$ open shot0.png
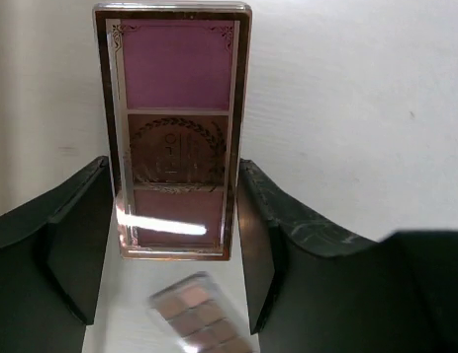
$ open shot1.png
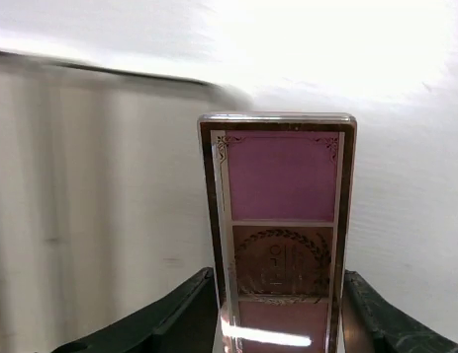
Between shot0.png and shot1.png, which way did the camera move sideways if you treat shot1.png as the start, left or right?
right
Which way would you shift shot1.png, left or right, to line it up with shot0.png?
left
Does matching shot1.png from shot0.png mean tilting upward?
yes
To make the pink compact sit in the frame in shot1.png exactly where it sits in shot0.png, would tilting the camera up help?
no
